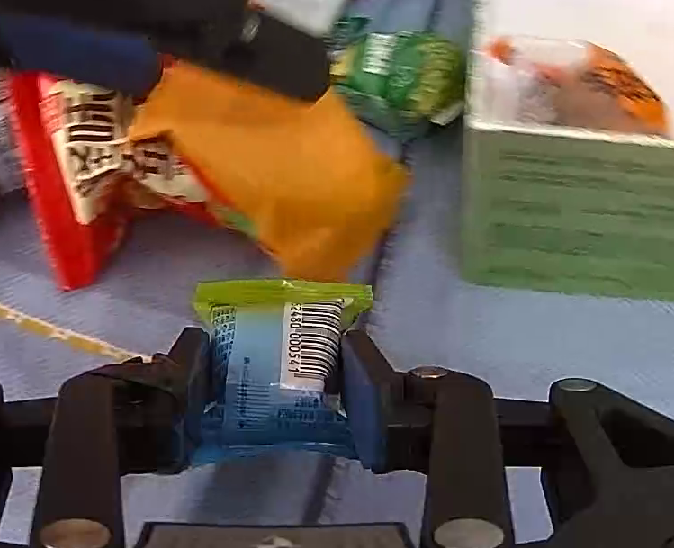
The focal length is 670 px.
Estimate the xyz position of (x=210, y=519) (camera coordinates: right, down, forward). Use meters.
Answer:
(-0.032, 0.065, 0.166)

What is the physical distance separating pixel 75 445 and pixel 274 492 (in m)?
0.107

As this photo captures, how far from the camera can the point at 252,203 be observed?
193 millimetres

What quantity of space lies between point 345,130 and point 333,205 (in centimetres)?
2.4

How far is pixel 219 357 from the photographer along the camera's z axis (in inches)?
5.18

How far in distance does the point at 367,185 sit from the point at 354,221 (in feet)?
0.040

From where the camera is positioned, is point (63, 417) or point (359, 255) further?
point (359, 255)

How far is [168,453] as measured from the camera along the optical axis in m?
0.095

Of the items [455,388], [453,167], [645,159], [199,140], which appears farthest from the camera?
[453,167]

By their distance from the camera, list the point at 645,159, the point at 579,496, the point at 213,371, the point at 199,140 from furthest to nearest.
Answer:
the point at 199,140, the point at 645,159, the point at 213,371, the point at 579,496

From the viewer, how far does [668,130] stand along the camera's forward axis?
0.201 metres

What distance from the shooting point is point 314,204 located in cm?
20.2

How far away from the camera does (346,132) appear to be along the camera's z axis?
208mm

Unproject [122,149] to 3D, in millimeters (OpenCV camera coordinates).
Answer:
(-70, -40, 208)

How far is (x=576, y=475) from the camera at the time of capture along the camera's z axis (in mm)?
77

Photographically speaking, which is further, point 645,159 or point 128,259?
point 128,259

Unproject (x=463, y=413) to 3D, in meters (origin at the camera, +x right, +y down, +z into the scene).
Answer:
(0.017, 0.019, 0.088)

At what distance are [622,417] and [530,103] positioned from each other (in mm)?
155

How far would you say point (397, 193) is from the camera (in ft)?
0.729

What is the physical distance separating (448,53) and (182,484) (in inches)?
7.19

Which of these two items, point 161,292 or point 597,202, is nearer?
point 597,202

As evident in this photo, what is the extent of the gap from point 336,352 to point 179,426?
4.4cm

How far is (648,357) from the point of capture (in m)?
0.191
